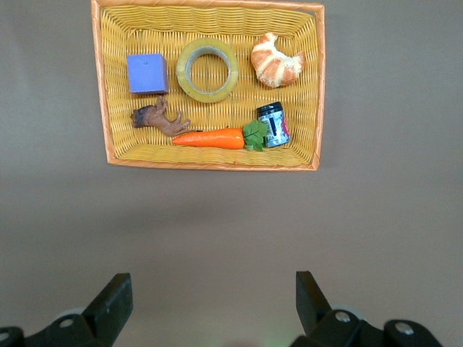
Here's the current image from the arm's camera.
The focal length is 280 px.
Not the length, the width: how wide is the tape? It measures about 11 cm.
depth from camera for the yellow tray About 51 cm.
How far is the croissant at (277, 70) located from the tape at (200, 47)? 14 cm
